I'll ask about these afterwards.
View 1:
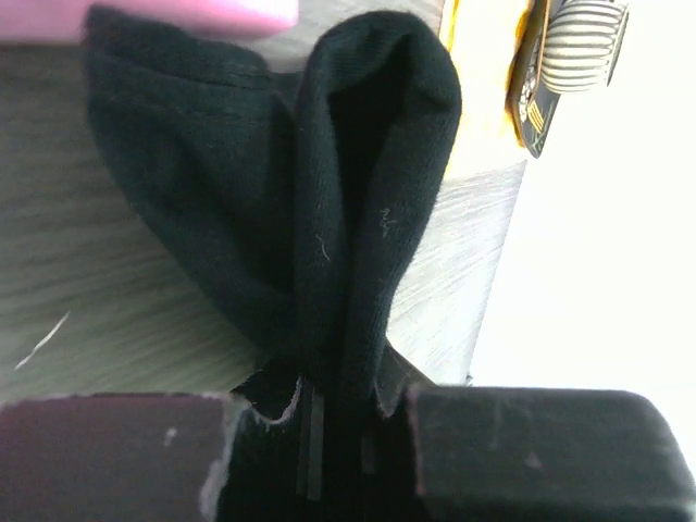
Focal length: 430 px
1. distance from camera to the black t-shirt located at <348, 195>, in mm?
109
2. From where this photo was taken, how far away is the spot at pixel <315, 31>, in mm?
212
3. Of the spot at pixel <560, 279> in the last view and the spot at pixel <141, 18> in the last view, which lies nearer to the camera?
spot at pixel <141, 18> in the last view
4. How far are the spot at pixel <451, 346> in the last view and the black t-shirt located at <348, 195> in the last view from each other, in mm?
576
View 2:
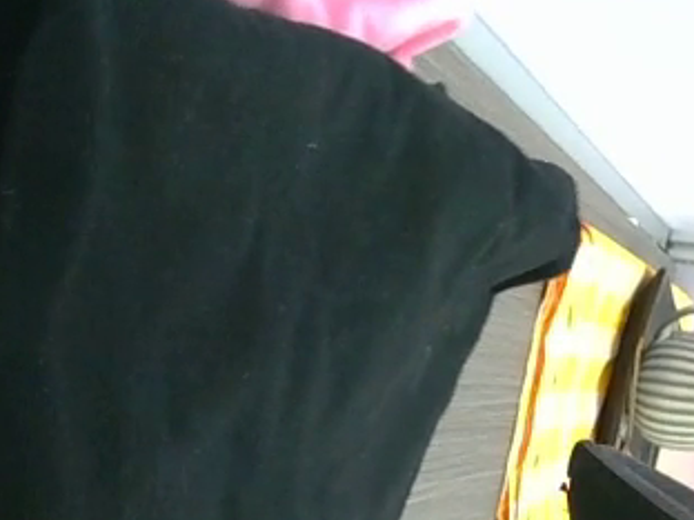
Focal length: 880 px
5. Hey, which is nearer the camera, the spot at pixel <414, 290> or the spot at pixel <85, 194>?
spot at pixel <85, 194>
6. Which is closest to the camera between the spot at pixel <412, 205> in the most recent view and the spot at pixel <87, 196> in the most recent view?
spot at pixel <87, 196> in the most recent view
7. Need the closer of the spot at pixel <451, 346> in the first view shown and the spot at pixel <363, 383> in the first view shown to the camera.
spot at pixel <363, 383> in the first view shown
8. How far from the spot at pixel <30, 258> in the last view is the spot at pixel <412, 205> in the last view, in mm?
88
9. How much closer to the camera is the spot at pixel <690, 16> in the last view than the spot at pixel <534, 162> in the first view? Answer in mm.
320
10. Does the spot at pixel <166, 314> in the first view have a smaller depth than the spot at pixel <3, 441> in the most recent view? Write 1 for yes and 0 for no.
0
